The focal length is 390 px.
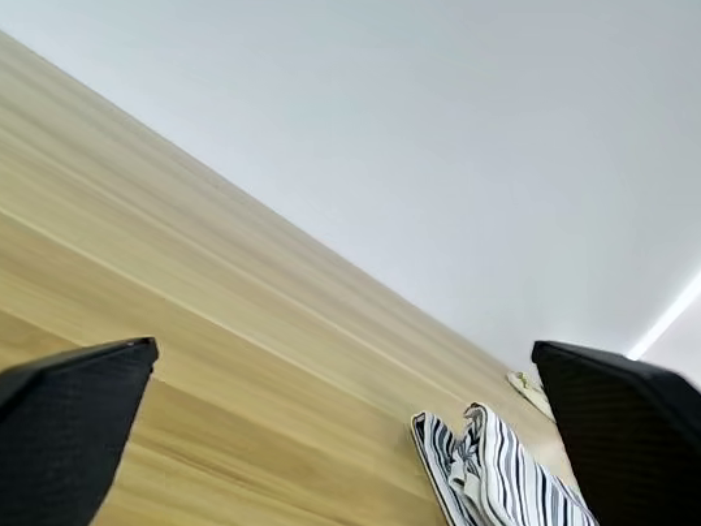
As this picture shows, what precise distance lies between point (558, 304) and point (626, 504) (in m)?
0.838

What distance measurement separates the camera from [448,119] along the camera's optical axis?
0.624 meters

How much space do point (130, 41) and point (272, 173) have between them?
0.224 m

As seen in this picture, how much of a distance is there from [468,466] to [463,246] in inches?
18.87

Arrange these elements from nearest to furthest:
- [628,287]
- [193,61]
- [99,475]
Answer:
[99,475], [193,61], [628,287]

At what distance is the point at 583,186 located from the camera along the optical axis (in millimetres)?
719

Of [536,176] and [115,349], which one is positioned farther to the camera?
[536,176]

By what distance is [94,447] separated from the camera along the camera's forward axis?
68 mm

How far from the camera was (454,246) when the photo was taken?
2.312 feet

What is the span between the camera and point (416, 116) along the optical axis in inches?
24.09

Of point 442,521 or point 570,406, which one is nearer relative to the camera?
point 570,406

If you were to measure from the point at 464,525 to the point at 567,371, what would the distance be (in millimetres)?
217

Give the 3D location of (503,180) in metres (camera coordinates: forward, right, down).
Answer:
(0.681, 0.254, -0.135)

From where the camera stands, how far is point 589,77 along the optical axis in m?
0.651

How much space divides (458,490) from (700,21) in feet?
2.687

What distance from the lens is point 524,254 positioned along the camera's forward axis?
0.744m

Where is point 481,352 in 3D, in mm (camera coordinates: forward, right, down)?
(779, 262, 179)

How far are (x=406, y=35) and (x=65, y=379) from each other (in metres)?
0.617

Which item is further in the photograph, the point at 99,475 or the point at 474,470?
the point at 474,470

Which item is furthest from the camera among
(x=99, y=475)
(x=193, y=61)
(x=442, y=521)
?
(x=193, y=61)

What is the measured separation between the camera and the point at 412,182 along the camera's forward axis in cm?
64.8

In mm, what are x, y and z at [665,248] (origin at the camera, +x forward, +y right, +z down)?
(818, 630, -27)

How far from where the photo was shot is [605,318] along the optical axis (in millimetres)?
853
